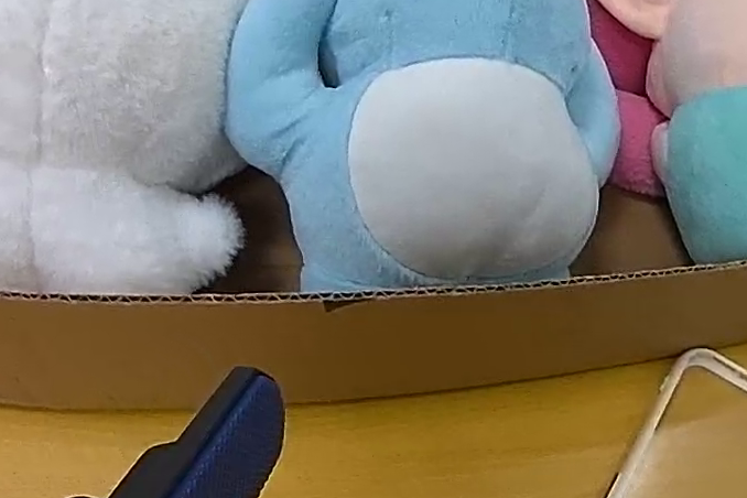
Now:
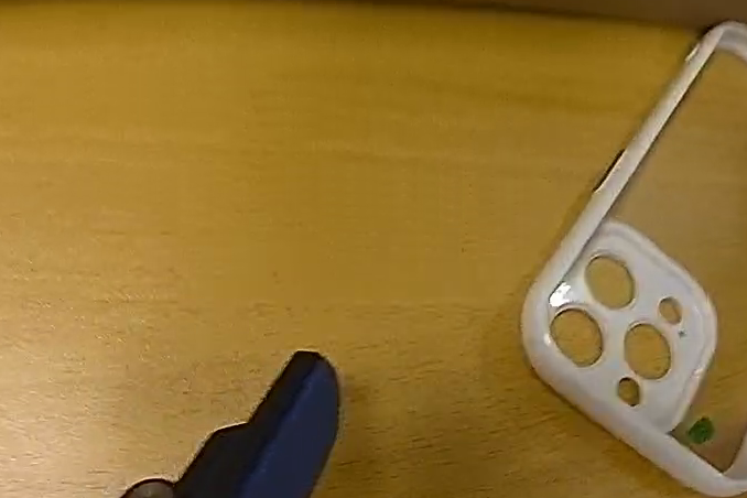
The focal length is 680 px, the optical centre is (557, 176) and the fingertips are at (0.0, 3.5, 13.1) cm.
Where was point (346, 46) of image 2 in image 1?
[411, 432]
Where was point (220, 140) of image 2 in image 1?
out of view
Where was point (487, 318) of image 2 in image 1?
out of view
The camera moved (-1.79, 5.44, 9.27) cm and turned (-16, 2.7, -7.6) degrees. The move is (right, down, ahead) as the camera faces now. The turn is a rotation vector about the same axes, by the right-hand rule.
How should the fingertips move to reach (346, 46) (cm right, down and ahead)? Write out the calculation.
In image 1: (411, 432)
Lens distortion: too large to triangulate
Estimated depth ≈ 17.4 cm
Right of the camera ≈ -5.7 cm
Down from the camera ≈ -3.5 cm
From the fingertips = (right, down, depth) - fingertips = (-5.7, -3.5, 17.4) - (0.0, 3.5, 13.1) = (-5.7, -7.0, 4.3) cm
Between the fingers? no
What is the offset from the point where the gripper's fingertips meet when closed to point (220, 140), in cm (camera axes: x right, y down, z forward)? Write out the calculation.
In image 1: out of view, so can't triangulate
Estimated depth ≈ 14.8 cm
Right of the camera ≈ -8.0 cm
Down from the camera ≈ -0.9 cm
From the fingertips = (right, down, depth) - fingertips = (-8.0, -0.9, 14.8) - (0.0, 3.5, 13.1) = (-8.0, -4.4, 1.7) cm
Between the fingers? no
